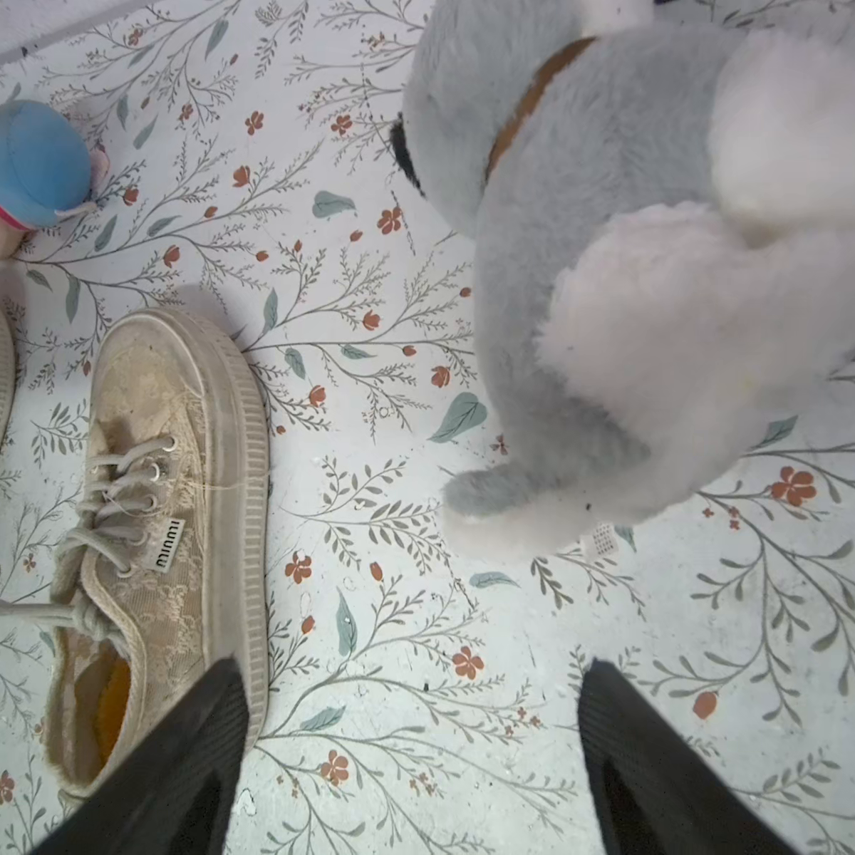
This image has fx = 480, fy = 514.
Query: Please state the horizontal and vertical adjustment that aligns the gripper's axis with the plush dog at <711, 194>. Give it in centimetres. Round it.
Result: 8 centimetres to the right, then 8 centimetres up
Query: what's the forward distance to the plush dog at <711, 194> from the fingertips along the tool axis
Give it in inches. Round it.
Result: 3 inches
